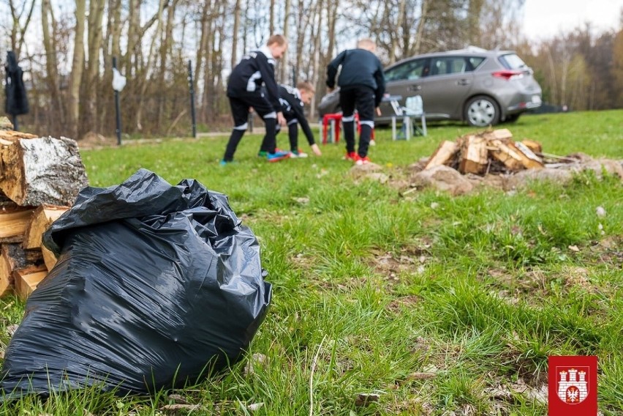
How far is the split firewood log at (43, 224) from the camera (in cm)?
239.8
